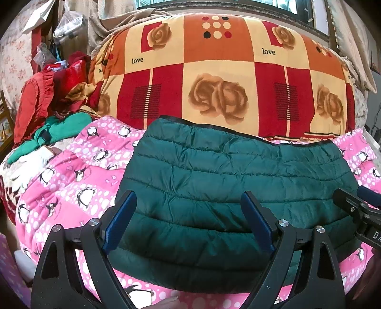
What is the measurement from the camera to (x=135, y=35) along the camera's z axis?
0.442 m

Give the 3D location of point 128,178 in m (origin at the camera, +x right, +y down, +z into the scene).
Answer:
(-0.083, 0.030, 0.189)

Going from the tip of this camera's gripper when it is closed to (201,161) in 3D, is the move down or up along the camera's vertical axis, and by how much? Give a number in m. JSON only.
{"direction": "up", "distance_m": 0.027}

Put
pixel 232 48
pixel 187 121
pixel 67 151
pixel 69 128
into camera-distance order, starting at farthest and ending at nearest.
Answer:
1. pixel 232 48
2. pixel 69 128
3. pixel 67 151
4. pixel 187 121

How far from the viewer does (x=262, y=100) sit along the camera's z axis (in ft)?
1.414

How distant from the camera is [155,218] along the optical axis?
15.2 centimetres

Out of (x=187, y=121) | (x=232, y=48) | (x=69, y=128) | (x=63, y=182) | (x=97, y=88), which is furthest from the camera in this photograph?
(x=97, y=88)

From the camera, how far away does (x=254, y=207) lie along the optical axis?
0.291 ft

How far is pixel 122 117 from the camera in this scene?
20.34 inches

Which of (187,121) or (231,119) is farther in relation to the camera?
(231,119)

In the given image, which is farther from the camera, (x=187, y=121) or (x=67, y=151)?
(x=67, y=151)

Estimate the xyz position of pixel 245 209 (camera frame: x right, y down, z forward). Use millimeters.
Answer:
(44, 42, 103)

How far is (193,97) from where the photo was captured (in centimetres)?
47.0

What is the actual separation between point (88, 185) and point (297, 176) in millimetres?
414

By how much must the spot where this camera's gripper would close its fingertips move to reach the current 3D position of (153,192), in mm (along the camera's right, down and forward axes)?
(-43, 11, 44)

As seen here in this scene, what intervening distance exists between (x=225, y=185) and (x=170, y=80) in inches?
17.72

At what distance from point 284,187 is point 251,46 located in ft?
1.667

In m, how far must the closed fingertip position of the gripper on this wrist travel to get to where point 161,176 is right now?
0.071

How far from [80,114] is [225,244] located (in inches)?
23.38

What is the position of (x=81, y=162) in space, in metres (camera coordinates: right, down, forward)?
(-0.312, 0.020, 0.345)

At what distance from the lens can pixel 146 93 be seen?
50.4 cm

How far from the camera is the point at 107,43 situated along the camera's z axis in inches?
18.61

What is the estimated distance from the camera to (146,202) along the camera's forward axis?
16.5 cm

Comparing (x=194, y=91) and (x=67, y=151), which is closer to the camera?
(x=67, y=151)

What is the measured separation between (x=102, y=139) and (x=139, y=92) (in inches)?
9.15

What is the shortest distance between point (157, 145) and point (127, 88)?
1.404ft

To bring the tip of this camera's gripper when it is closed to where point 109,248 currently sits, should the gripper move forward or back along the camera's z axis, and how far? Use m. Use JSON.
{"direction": "back", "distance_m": 0.069}
